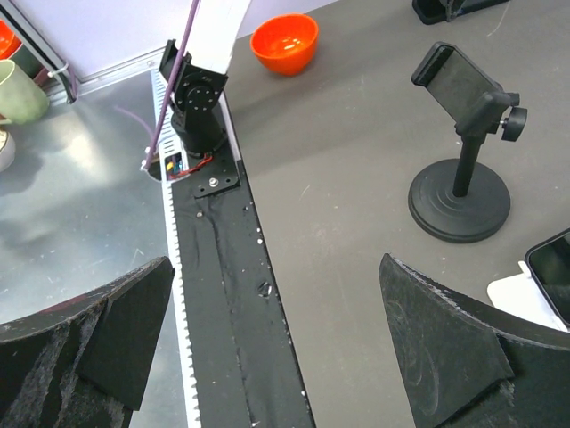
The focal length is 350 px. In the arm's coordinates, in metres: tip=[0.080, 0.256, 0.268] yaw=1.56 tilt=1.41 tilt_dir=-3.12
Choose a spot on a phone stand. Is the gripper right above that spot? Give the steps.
Phone stand: at (458, 200)
Where the gripper would land: (328, 358)
Error right in the image: about 0.164 m
Error up in the image: about 0.164 m
Image right, in the arm's axes = (cos(yaw), sin(yaw)) = (cos(1.56), sin(1.56)) = (0.011, 1.000)
Image up, in the arm's axes = (-sin(yaw), cos(yaw)) = (-1.000, 0.011)
Move = error right * image right + error up * image up = 0.164 * (0.011, 1.000) + 0.164 * (-1.000, 0.011) = (-0.162, 0.166) m
Target = tip + move = (0.080, 0.256) + (-0.162, 0.166) = (-0.082, 0.422) m
Length of the move = sqrt((-0.162)^2 + 0.166^2) = 0.232 m
Lined up (within 0.02 m)? 0.232 >= 0.02, so no
